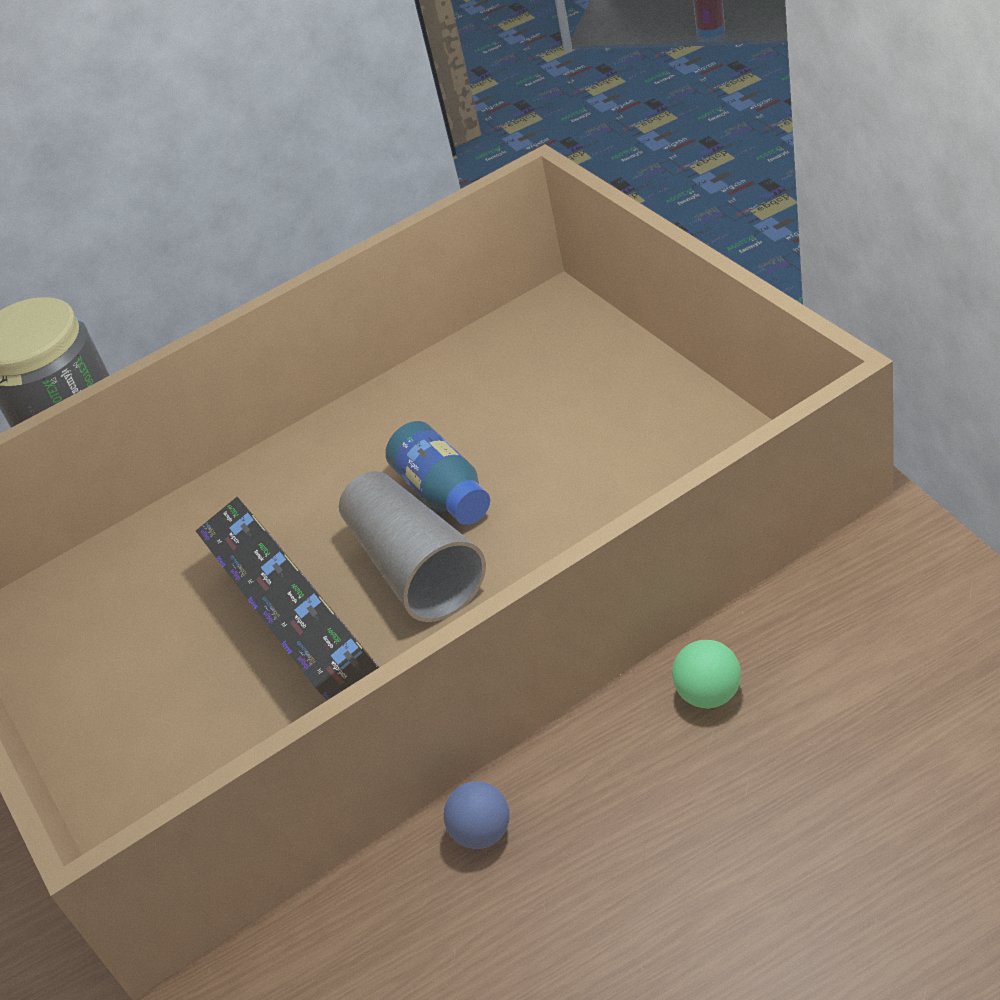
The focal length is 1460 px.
**Question:** Depth of the box at pixel (286,600) from the viewer? (Unit: millimeters) Tell me briefly.
**Answer:** It's roughly 988 mm from the lens.

**Question:** Depth to the ball at pixel (706,674), please. (Unit: millimeters) Tell me briefly.
**Answer:** Roughly 897 mm from the viewpoint.

**Question:** How far away does the cup at pixel (409,543) sit from the point where this was shot? (Unit: millimeters) Tell me briefly.
**Answer:** Around 988 mm.

**Question:** I'm checking: the point at (629,750) further than 2000 mm from the camera?
**Answer:** No

**Question:** Taking the point at (263,402) as the reference, how far behind it is the point at (754,134) in depth? (Unit: millimeters) Tell me briefly.
**Answer:** About 1333 mm further away.

**Question:** Work out how far the point at (984,553) is from the camera's viewpoint. (Unit: millimeters) Tell me briefly.
**Answer:** I'd say 971 mm.

